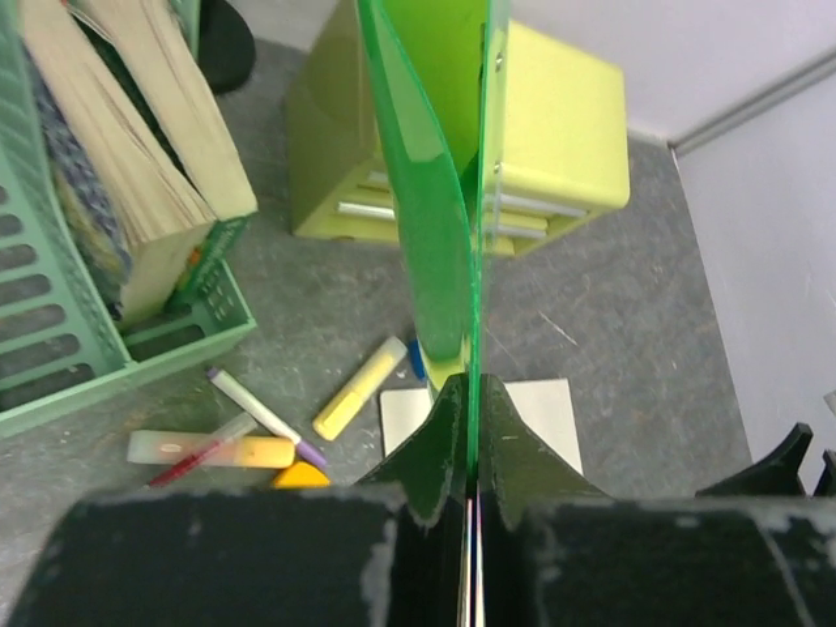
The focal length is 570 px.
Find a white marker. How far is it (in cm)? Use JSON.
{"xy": [222, 379], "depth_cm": 45.2}
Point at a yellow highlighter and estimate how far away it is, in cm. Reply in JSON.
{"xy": [365, 384], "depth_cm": 51.8}
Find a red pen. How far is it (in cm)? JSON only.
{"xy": [241, 425], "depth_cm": 43.2}
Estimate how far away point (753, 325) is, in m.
0.931
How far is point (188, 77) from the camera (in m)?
0.299
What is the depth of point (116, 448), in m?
0.406
